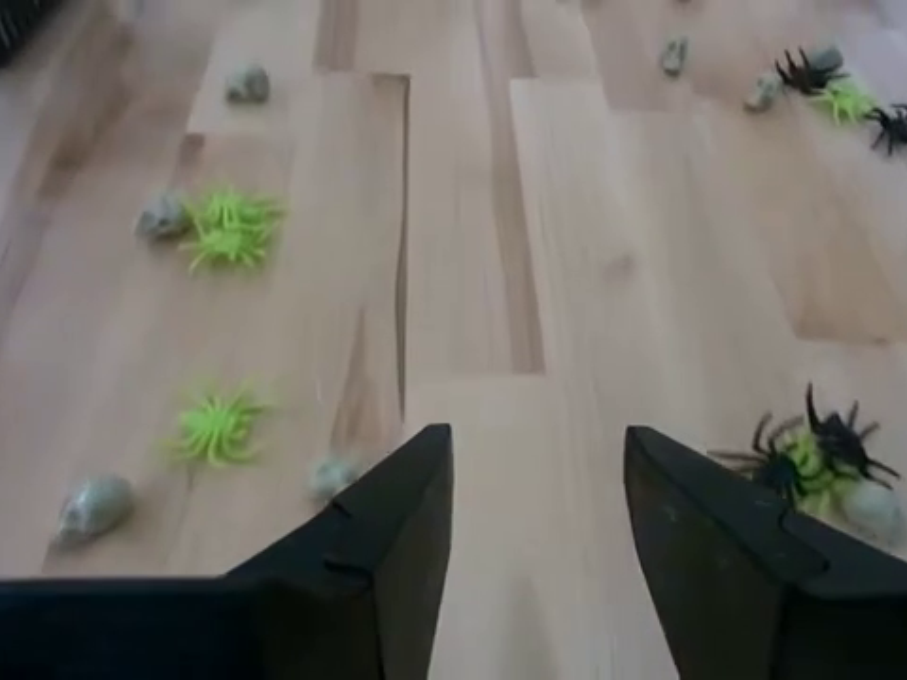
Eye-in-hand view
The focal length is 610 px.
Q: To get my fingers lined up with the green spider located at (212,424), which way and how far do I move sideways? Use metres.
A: Roughly 0.086 metres to the left for the green spider located at (212,424).
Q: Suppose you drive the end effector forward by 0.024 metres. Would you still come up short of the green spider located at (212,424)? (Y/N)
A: Y.
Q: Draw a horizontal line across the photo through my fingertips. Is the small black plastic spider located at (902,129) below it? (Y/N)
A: N.
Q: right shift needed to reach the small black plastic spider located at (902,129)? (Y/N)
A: Y.
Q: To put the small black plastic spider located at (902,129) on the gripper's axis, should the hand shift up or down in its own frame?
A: To aim directly at the small black plastic spider located at (902,129), the end effector must shift, in its own frame, up.
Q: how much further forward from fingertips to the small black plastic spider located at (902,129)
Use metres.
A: It's 0.194 metres.
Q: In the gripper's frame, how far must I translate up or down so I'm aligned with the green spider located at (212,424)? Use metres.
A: The TCP, moving up or down in the gripper's own frame to center on the green spider located at (212,424), needs to go 0.023 metres down.
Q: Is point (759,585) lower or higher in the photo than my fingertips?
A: Point (759,585) is lower in the photo.
